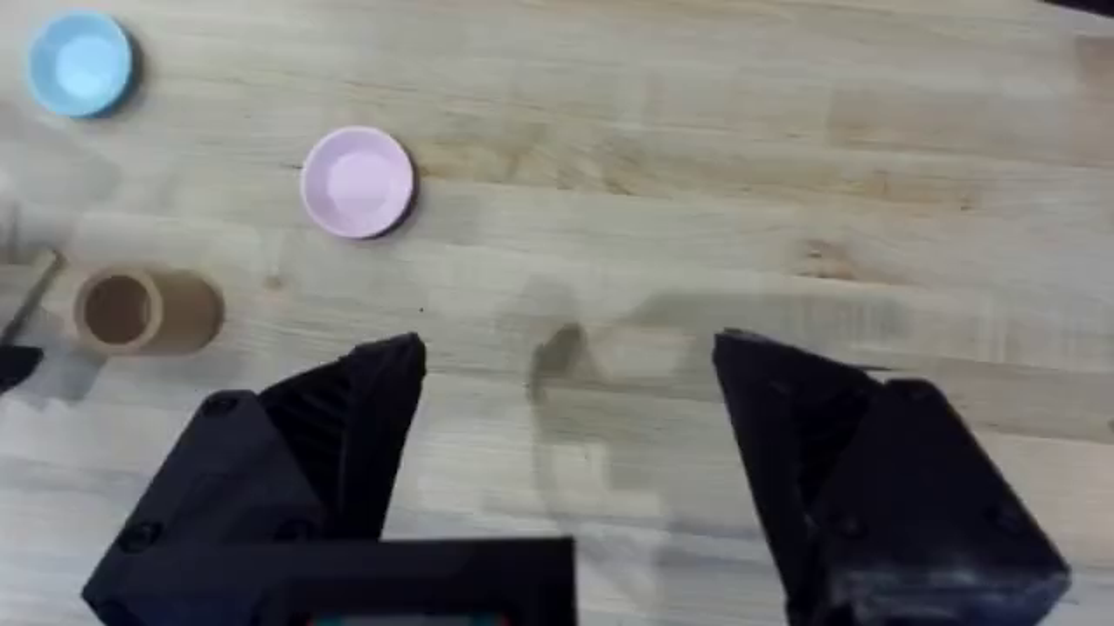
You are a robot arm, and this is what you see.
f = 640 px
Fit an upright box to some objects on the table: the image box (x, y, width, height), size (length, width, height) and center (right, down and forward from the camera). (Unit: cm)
brown cardboard tube: [73, 268, 150, 87]; [6.4, 5.5, 5.9]; [-26.8, 0.1, 42.9] cm

